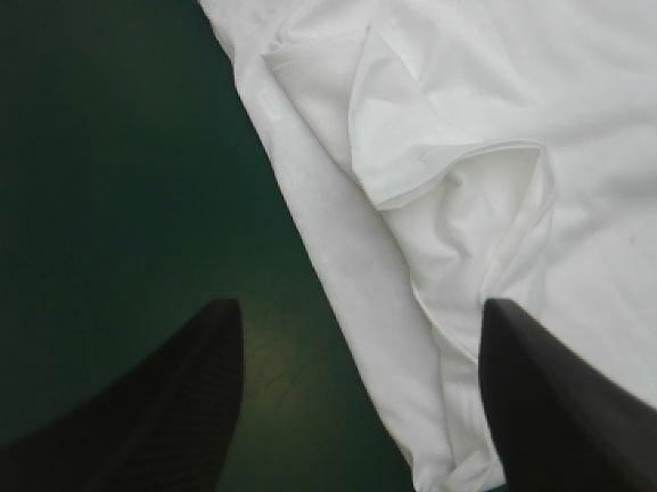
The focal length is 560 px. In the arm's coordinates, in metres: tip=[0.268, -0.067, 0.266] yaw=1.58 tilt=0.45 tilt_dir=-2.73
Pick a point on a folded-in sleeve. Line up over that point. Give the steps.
Folded-in sleeve: pixel (456, 208)
Spot straight below the gripper: (424, 269)
Gap right in the image ≈ 0.017 m
Gap up in the image ≈ 0.030 m
Image right, in the arm's axes = (cos(yaw), sin(yaw)) = (cos(1.58), sin(1.58)) = (-0.009, 1.000)
Image up, in the arm's axes = (-sin(yaw), cos(yaw)) = (-1.000, -0.009)
Move = gap right × image right + gap up × image up = 0.017 × (-0.009, 1.000) + 0.030 × (-1.000, -0.009) = (-0.030, 0.017) m
Target = tip + move = (0.268, -0.067) + (-0.030, 0.017) = (0.238, -0.050) m
Length of the move = √((-0.030)² + 0.017²) = 0.034 m
Already lined up (within 0.02 m)? 0.034 ≥ 0.02, so no
